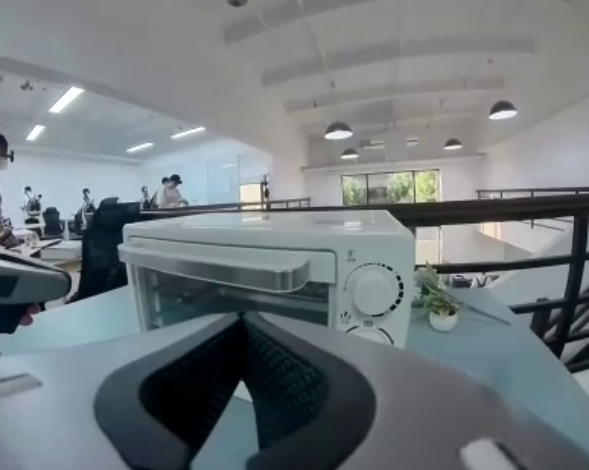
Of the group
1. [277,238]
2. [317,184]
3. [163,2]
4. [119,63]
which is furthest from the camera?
[317,184]

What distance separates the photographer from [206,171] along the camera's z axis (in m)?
5.09

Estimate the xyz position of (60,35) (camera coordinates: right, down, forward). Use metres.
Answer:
(-1.927, -1.666, 0.840)

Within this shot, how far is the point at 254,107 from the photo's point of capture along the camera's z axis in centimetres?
401.3

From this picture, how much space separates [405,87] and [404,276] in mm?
5312

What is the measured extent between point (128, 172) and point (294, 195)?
4.35 m

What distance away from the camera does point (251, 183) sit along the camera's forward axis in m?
5.21

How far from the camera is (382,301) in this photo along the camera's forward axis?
0.690ft

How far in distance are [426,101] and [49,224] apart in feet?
27.43

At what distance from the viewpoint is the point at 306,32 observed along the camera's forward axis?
269.9 cm

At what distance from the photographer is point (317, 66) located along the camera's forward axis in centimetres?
342.8

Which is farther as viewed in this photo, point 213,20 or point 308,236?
point 213,20

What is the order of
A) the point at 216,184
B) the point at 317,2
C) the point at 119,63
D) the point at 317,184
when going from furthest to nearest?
the point at 317,184 → the point at 216,184 → the point at 317,2 → the point at 119,63

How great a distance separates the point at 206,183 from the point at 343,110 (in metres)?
3.66

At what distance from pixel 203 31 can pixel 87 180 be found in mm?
4452

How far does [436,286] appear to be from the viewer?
0.57 meters

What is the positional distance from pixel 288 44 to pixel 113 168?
4991 millimetres

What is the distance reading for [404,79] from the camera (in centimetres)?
381.0

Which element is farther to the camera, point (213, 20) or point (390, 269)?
point (213, 20)

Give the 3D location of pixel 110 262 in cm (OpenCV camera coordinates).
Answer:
(-109.0, 20.4, 111.4)

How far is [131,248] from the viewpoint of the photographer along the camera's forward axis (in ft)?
0.93

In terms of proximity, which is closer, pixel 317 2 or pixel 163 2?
pixel 163 2

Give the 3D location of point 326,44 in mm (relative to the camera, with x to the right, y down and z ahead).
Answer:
(652, -3003, 2988)
